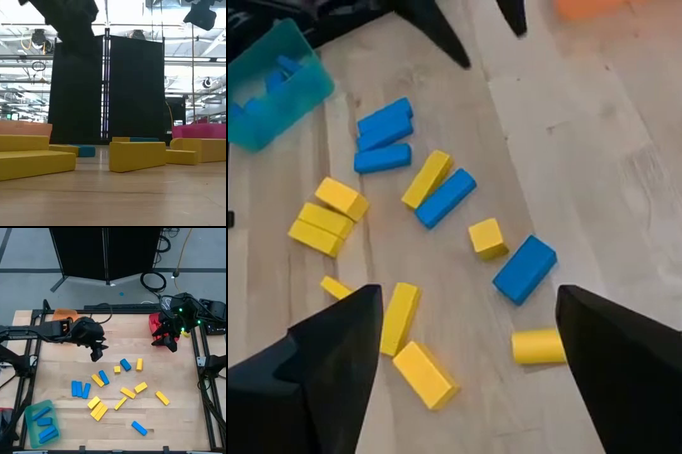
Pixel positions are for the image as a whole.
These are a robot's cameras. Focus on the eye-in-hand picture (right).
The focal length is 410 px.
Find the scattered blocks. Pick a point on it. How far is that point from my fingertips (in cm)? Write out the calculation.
Where the fingertips would meet: pixel (475, 298), depth: about 10.9 cm
Scattered blocks: pixel (412, 190), depth: about 47.8 cm
Ahead = object depth - fingertip depth = 47.8 - 10.9 = 36.9 cm
Right of the fingertips: about -3.8 cm
Down from the fingertips: about -6.3 cm
Straight-line distance = sqrt(ahead^2 + right^2 + down^2) = sqrt(36.9^2 + (-3.8)^2 + (-6.3)^2) = 37.6 cm
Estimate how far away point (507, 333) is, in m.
0.40
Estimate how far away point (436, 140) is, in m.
0.51
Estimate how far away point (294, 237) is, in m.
0.52
